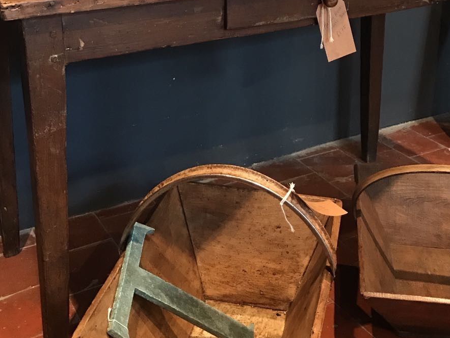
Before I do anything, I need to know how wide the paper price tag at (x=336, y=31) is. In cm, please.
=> 6.2 cm
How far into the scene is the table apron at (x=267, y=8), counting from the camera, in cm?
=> 169.9 cm
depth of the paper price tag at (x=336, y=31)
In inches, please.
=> 69.7 in
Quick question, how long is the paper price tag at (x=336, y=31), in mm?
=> 107 mm
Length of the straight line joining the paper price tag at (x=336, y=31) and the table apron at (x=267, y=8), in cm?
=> 16.7 cm
